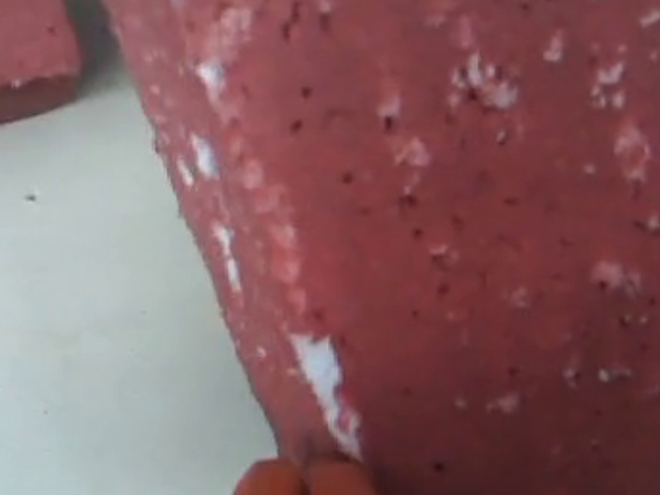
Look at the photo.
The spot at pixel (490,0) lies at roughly 12.7 cm from the camera.
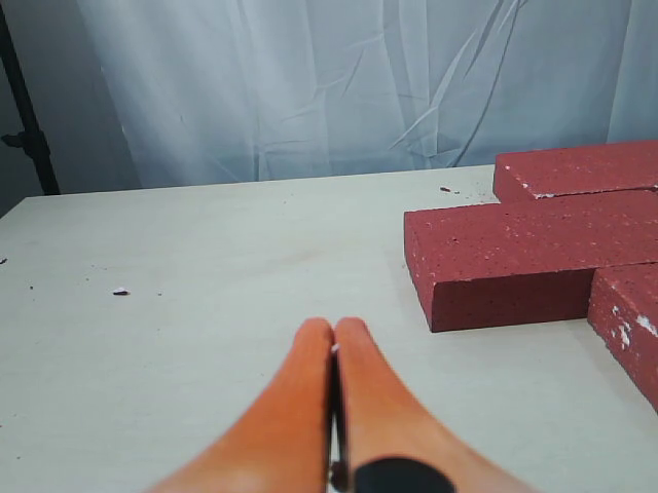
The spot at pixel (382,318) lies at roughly 42.4 cm from the camera.
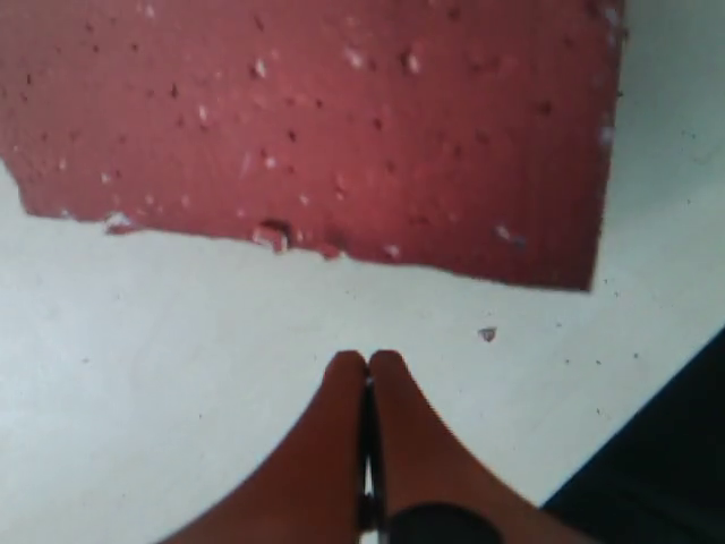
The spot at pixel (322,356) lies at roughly 18.2 cm from the camera.
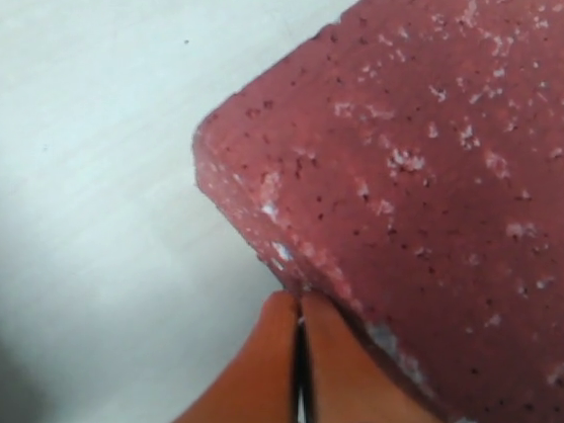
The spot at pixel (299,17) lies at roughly 17.0 cm from the camera.
